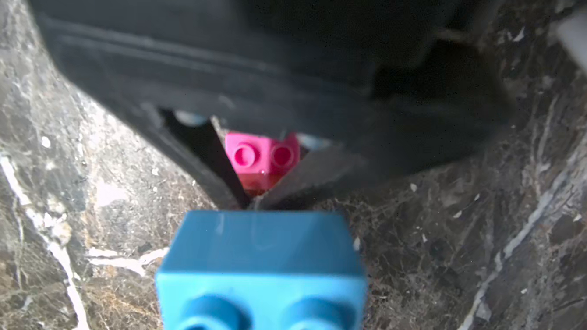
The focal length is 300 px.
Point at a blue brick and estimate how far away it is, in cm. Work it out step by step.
Pixel: (261, 283)
Edge pixels: (163, 321), (361, 323)
Span in the image = sqrt((361 - 163)^2 + (323 - 321)^2) = 198 px
Real span: about 3.2 cm
Depth = focal length * real span / span in the image = 300 * 3.2 / 198 = 4.8 cm
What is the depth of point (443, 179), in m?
0.150
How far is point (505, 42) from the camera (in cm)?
13.1
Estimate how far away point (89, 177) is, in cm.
14.9
